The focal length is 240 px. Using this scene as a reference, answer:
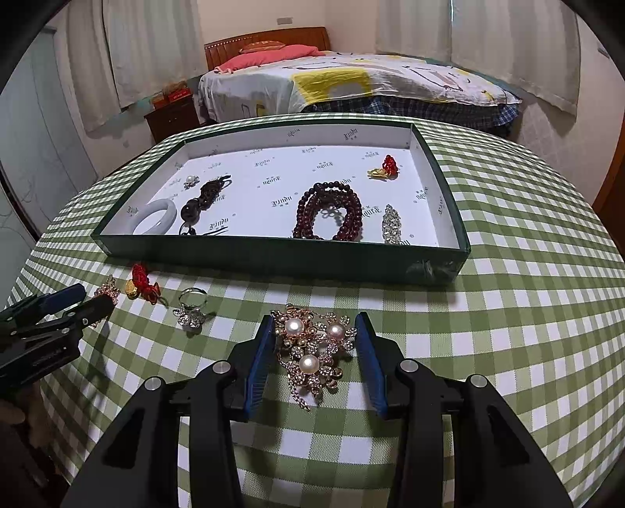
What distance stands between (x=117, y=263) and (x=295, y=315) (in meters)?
0.208

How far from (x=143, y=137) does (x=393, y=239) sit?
2.735 meters

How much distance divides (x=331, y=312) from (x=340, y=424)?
65mm

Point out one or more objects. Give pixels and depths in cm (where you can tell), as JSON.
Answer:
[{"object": "small silver flower ring", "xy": [191, 309]}, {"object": "white bangle", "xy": [154, 221]}, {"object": "green box", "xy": [274, 256], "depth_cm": 14.1}]

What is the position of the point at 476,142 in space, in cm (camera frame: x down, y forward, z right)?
(-21.3, 31.6, 28.6)

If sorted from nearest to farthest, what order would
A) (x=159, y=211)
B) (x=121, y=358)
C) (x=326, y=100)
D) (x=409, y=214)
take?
(x=121, y=358) < (x=409, y=214) < (x=159, y=211) < (x=326, y=100)

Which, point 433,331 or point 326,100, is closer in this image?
point 433,331

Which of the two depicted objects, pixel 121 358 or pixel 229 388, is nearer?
pixel 229 388

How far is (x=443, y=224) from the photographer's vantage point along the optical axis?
15.5 cm

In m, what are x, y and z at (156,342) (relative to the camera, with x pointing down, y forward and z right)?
(0.055, 0.132, -0.110)

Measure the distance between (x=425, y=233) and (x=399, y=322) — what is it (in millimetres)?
77

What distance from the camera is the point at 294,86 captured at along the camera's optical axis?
436 mm

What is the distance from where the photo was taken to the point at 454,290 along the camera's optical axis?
139mm

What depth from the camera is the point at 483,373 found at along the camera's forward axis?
0.101 meters

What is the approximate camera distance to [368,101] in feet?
1.747

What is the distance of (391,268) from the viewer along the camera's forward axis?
5.25 inches

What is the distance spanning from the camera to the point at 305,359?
110mm

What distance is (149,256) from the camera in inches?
6.77
